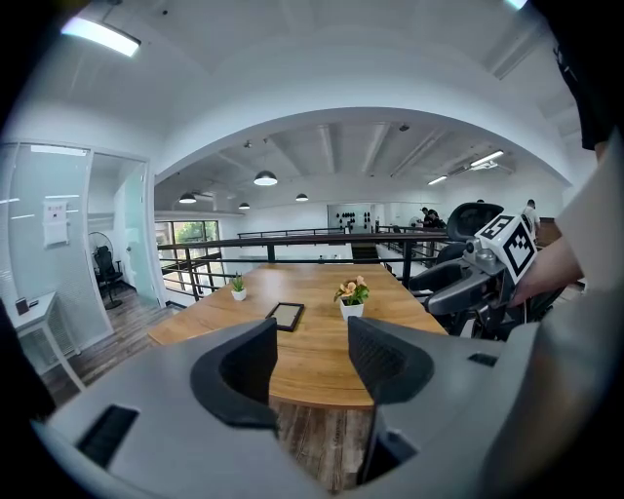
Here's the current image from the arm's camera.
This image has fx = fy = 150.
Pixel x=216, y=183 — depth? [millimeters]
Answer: About 4491 millimeters.
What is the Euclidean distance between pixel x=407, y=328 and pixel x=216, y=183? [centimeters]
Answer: About 607.8 centimeters.
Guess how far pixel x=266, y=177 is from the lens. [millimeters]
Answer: About 2801 millimeters.
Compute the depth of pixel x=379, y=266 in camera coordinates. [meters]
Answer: About 1.035 meters.
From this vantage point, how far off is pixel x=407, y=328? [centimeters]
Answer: About 6.2 centimeters.
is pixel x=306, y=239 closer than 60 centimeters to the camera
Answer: No.
